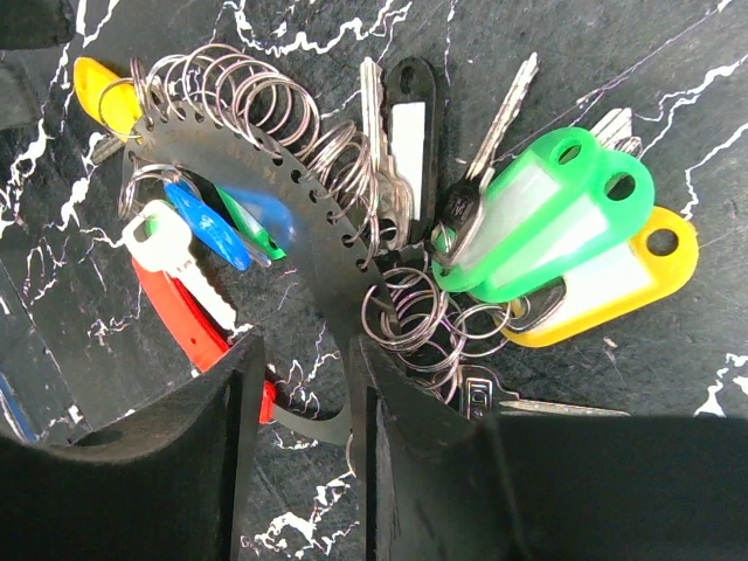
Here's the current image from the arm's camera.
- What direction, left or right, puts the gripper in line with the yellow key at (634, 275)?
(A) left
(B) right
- B
